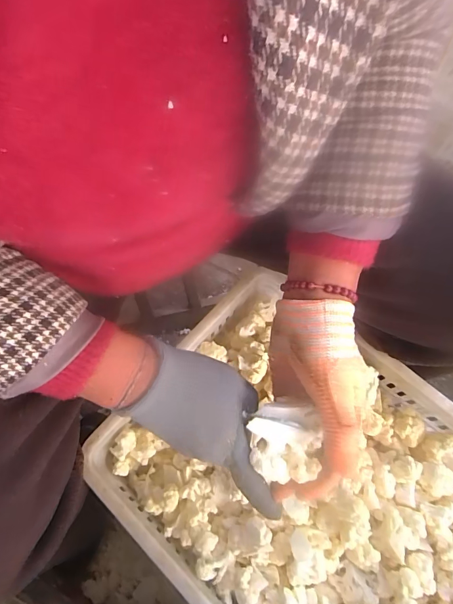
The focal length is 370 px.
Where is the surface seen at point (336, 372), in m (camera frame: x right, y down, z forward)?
(0.082, 0.053, 0.281)

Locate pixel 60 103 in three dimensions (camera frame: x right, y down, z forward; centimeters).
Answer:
(-5.8, -6.9, 12.9)

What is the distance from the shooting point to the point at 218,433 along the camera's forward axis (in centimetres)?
28.9

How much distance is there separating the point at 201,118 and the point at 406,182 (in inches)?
7.93

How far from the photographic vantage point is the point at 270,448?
29.8cm

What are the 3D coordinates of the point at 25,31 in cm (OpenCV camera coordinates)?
(-5.8, -7.7, 10.7)

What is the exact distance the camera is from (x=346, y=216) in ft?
0.96

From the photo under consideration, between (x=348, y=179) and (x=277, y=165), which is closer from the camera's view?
(x=277, y=165)

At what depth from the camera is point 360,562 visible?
1.482 feet

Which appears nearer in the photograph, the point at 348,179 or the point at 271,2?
the point at 271,2

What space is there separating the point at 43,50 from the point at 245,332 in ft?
1.50

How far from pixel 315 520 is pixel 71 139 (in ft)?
1.58

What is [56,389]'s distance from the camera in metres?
0.28

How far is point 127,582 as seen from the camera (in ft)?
2.04

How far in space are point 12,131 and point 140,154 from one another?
4.9 cm

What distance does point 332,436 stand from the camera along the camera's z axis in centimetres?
28.2

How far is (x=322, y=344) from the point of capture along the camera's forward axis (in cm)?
28.7

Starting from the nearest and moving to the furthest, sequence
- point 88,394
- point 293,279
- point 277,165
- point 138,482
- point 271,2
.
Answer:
point 271,2 → point 277,165 → point 88,394 → point 293,279 → point 138,482

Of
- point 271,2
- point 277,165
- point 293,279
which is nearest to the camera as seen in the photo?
point 271,2

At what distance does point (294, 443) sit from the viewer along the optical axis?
0.30 meters

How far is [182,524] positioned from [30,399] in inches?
11.04

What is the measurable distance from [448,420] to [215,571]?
347mm

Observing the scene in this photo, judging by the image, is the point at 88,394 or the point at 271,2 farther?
the point at 88,394
